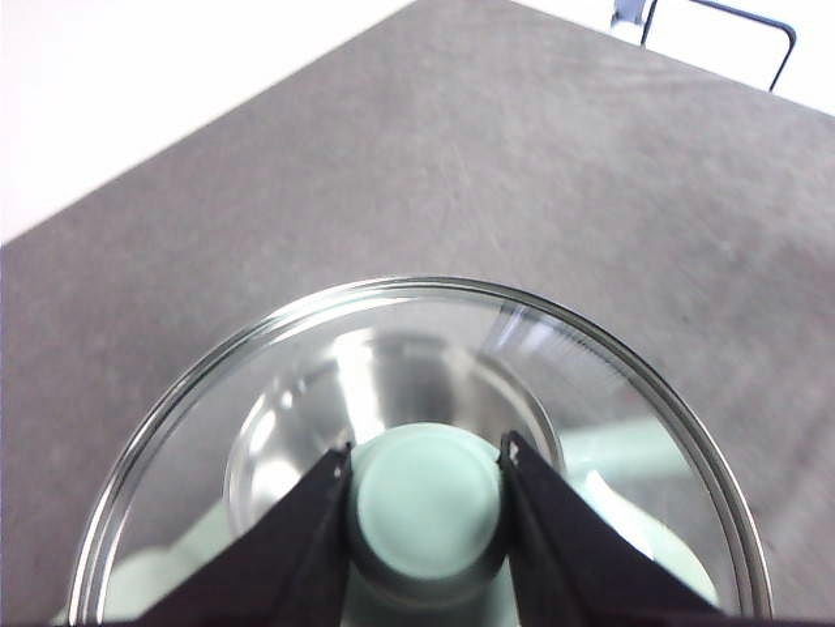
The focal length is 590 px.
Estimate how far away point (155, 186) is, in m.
0.592
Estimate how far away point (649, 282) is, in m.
0.521
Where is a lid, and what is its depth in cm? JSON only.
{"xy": [358, 359], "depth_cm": 16.7}
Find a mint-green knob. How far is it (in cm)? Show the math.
Position in the image: (424, 503)
Edges: (347, 517), (500, 513)
Apparent size = sqrt((500 - 347)^2 + (517 - 513)^2) = 153 px
Real size ≈ 2.6 cm
Depth = focal length * real size / apparent size = 590 * 2.6 / 153 = 10.0 cm
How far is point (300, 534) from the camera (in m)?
0.085
